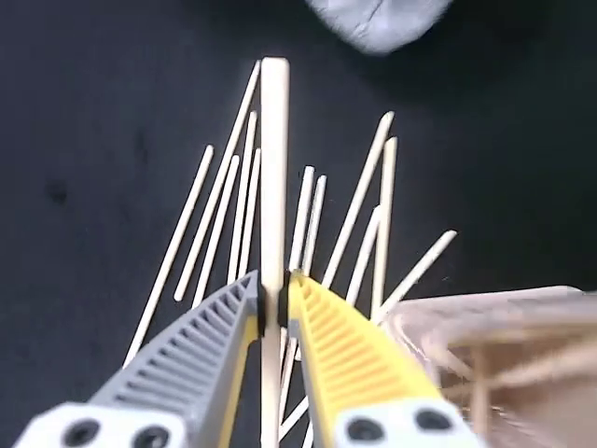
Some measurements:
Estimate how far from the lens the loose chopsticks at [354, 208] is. 32.8 centimetres
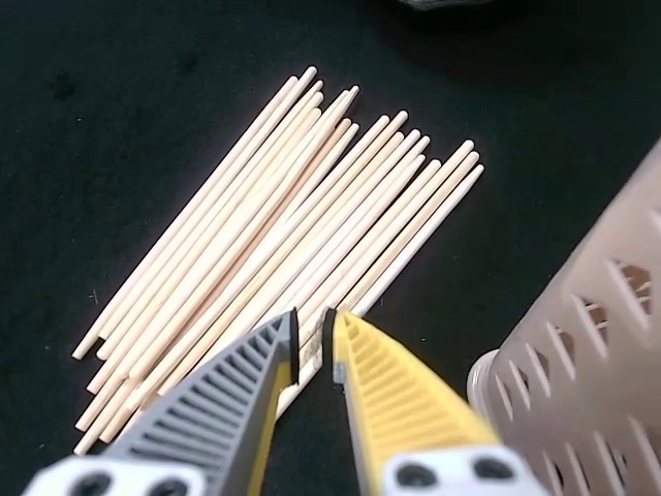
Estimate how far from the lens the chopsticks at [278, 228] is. 23.1 centimetres
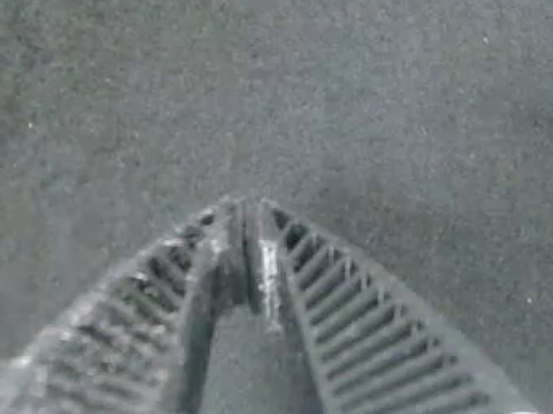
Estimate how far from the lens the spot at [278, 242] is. 12.4 centimetres
